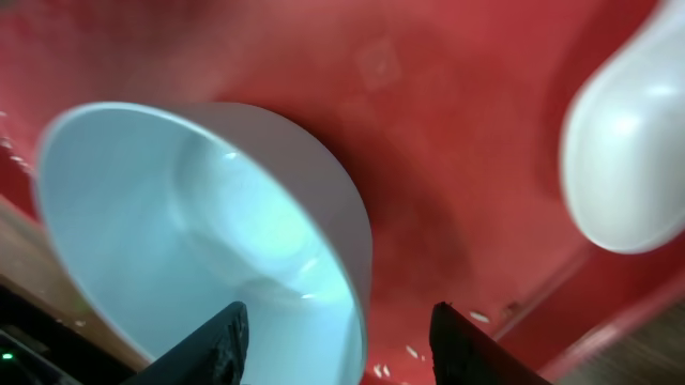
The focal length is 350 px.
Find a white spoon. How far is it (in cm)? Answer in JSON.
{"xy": [626, 160], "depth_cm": 8.4}
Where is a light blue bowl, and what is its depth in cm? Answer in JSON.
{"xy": [204, 235], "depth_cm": 16.0}
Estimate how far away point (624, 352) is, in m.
0.12
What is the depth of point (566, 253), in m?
0.11
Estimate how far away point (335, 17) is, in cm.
10.2
